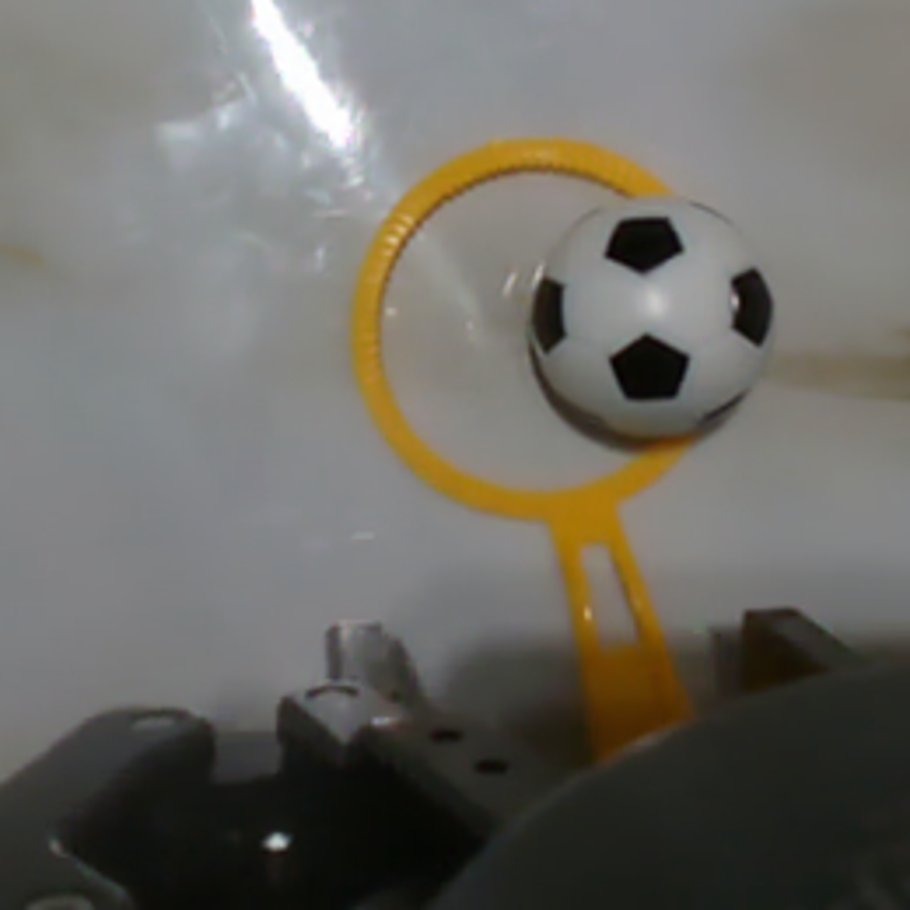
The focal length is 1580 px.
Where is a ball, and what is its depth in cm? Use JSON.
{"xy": [649, 306], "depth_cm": 22.1}
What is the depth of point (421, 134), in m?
0.256
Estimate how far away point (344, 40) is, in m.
0.258
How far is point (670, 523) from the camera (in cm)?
25.2
